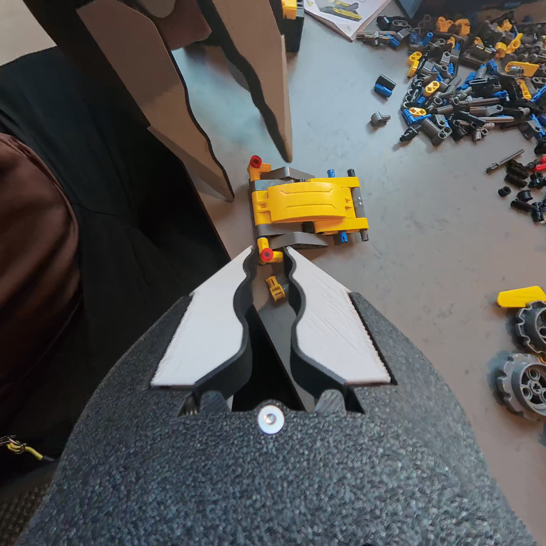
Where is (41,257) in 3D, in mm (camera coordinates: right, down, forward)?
(-189, -13, 187)

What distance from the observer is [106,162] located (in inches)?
11.44

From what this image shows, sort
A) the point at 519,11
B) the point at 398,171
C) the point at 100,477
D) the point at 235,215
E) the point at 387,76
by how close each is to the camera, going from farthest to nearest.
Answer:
the point at 519,11 > the point at 387,76 > the point at 398,171 > the point at 235,215 > the point at 100,477

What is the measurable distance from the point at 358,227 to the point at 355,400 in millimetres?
122

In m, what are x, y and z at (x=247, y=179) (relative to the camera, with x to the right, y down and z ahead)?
(-0.019, -0.072, 0.175)

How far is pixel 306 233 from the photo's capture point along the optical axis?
0.152 metres

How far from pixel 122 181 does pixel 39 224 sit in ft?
0.435

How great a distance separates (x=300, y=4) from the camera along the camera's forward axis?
18.8 cm

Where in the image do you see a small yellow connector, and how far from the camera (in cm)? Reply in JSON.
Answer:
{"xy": [274, 288], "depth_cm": 15.0}

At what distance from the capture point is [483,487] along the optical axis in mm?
45

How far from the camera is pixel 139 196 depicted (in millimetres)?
321

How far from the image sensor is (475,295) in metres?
0.167

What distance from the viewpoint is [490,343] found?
160mm

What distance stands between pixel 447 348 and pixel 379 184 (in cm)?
13.0

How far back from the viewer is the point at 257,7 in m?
0.105

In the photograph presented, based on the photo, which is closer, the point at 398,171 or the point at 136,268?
the point at 398,171

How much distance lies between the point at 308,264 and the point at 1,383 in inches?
10.05

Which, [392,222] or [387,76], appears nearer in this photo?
[392,222]
